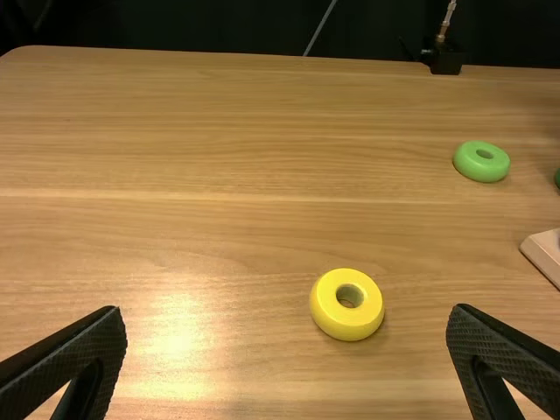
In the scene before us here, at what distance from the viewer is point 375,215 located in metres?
0.302

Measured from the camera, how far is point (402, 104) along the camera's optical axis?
0.461 meters

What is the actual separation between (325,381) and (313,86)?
1.315ft

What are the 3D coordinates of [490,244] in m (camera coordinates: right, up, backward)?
(0.174, -0.030, -0.284)

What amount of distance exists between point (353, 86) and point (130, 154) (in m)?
0.320

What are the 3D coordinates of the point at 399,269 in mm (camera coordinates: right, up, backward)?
(89, -47, -260)

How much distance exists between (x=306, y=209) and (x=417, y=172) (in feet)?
0.433

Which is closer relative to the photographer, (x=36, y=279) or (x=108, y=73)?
(x=36, y=279)

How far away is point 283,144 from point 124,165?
16.4 cm

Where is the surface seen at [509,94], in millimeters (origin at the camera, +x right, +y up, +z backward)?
(336, 168, -502)

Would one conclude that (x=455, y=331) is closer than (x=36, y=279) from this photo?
Yes

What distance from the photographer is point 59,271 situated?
0.799 feet

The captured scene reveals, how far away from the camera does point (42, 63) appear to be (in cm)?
49.9

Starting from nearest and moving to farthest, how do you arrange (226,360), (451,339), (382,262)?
(451,339), (226,360), (382,262)

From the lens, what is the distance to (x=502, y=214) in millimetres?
311

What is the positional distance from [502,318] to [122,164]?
34.8 cm

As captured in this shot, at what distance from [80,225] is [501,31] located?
0.718 meters

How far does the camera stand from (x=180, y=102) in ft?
1.418

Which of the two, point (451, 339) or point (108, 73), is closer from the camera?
point (451, 339)

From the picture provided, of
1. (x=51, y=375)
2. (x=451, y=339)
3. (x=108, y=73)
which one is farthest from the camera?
(x=108, y=73)

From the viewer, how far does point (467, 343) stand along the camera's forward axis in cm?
7.4

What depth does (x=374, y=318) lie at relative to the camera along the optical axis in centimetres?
20.8

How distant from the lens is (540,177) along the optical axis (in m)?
0.356
